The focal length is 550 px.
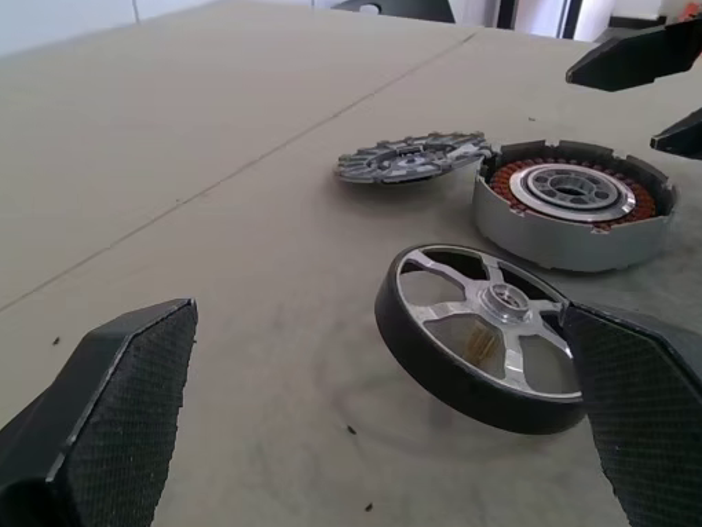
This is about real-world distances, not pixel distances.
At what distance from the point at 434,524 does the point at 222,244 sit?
0.535ft

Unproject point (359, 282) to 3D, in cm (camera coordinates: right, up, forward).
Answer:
(0.4, -0.9, 24.4)

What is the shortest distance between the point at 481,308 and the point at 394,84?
0.34m

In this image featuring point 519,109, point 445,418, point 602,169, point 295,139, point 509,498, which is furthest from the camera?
point 519,109

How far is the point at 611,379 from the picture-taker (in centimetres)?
8.6

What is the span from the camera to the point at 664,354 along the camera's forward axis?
74 millimetres

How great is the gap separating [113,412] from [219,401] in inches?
4.99

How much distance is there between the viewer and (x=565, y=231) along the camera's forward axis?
0.24 m

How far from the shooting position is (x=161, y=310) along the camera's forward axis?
0.288 feet

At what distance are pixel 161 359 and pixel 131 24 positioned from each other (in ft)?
2.37

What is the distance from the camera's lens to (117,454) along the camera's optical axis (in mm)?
67

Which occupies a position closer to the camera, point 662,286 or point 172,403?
point 172,403

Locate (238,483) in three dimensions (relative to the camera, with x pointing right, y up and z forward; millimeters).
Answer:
(-34, -67, 163)

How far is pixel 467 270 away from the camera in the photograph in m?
0.22

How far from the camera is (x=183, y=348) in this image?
9.2 cm

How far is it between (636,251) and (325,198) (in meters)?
0.16

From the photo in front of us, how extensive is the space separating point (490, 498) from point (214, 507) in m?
0.08

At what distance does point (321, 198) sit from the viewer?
1.008 ft

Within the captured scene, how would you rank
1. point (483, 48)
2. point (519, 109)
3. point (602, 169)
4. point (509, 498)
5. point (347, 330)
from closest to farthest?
point (509, 498)
point (347, 330)
point (602, 169)
point (519, 109)
point (483, 48)

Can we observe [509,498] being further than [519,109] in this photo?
No

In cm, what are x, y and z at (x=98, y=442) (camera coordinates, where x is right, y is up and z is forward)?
(-3.0, -2.1, 6.3)

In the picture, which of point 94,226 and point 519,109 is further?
point 519,109

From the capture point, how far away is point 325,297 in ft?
0.77
